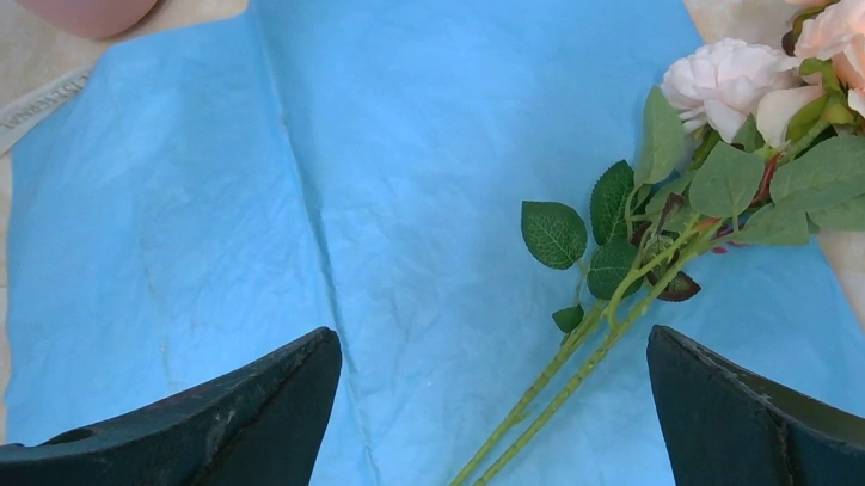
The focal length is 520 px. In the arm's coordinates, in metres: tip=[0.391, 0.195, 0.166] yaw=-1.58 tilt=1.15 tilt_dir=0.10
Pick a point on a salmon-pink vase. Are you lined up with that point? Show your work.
Salmon-pink vase: at (93, 6)
Spot straight below the gripper: (553, 369)
Error right in the image ≈ -0.342 m
Error up in the image ≈ 0.275 m
Image right, in the arm's axes = (cos(yaw), sin(yaw)) = (cos(-1.58), sin(-1.58)) = (-0.009, -1.000)
Image up, in the arm's axes = (-sin(yaw), cos(yaw)) = (1.000, -0.009)
Move = error right × image right + error up × image up = -0.342 × (-0.009, -1.000) + 0.275 × (1.000, -0.009) = (0.278, 0.340) m
New position = tip + move = (0.391, 0.195) + (0.278, 0.340) = (0.669, 0.535) m
Distance to move = √(0.278² + 0.340²) = 0.439 m
Lined up (within 0.02 m)? 0.439 ≥ 0.02, so no
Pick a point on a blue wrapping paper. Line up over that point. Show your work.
Blue wrapping paper: at (307, 149)
Spot straight below the gripper: (553, 369)
Error right in the image ≈ -0.166 m
Error up in the image ≈ 0.151 m
Image right, in the arm's axes = (cos(yaw), sin(yaw)) = (cos(-1.58), sin(-1.58)) = (-0.009, -1.000)
Image up, in the arm's axes = (-sin(yaw), cos(yaw)) = (1.000, -0.009)
Move = error right × image right + error up × image up = -0.166 × (-0.009, -1.000) + 0.151 × (1.000, -0.009) = (0.152, 0.165) m
New position = tip + move = (0.391, 0.195) + (0.152, 0.165) = (0.543, 0.360) m
Distance to move = √(0.152² + 0.165²) = 0.224 m
Lined up before moving (within 0.02 m)? 0.224 ≥ 0.02, so no
